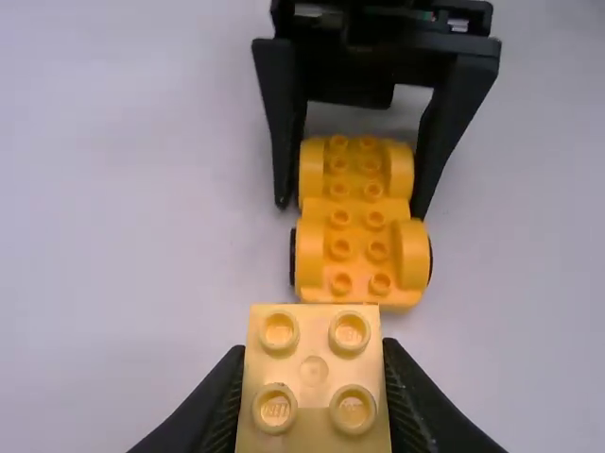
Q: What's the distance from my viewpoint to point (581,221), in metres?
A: I'd estimate 0.198 metres.
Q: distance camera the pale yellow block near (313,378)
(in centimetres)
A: Maybe 8.2 centimetres.
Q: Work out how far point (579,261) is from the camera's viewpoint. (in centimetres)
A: Looks like 18.5 centimetres.
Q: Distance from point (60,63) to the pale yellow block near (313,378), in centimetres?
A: Best guess: 29.4 centimetres.
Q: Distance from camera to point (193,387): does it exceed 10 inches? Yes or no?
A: no
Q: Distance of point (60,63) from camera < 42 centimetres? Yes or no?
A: yes
